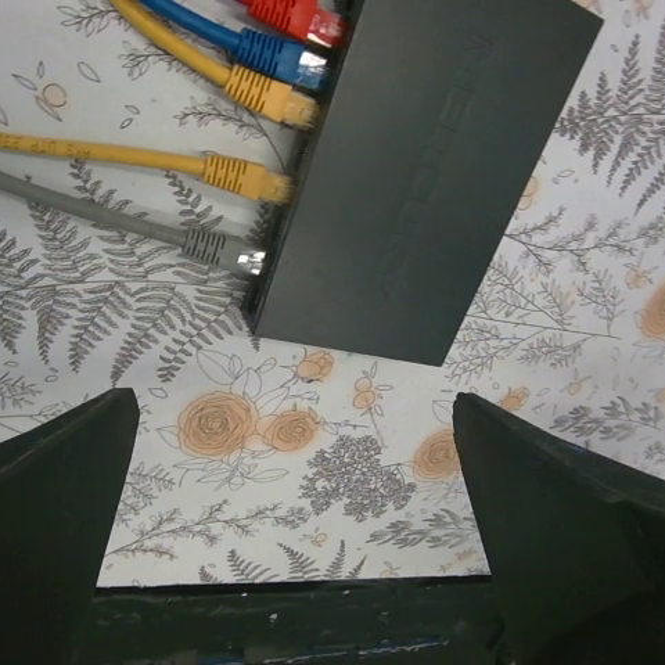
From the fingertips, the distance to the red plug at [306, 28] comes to thirteen centimetres.
